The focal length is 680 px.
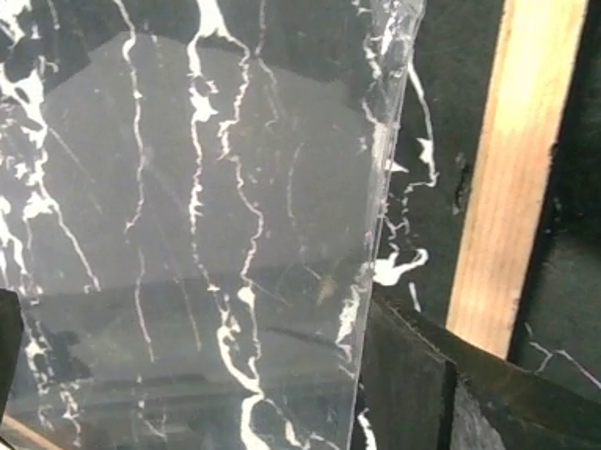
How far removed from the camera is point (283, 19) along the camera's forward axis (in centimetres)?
20.3

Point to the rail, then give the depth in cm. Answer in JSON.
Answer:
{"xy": [535, 79], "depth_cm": 16.6}

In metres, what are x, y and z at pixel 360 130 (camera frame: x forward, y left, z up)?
(0.203, -0.017, 0.028)

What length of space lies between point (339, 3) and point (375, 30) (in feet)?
0.042

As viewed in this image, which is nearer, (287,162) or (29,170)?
(287,162)

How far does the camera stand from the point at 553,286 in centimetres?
19.1

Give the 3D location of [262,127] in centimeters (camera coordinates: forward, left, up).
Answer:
(21.9, 1.3, 3.1)

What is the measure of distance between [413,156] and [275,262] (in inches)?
2.53

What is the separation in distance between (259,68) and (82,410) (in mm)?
206

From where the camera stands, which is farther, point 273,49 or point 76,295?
point 76,295

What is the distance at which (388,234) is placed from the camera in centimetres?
21.0

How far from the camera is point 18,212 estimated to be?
0.299 meters

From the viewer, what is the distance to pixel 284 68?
208 millimetres

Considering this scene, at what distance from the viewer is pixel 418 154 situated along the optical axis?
19.6 cm

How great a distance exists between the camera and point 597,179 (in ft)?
0.578

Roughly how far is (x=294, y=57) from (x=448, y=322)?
0.089 meters

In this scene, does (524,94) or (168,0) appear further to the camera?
(168,0)

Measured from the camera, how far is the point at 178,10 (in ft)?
0.719
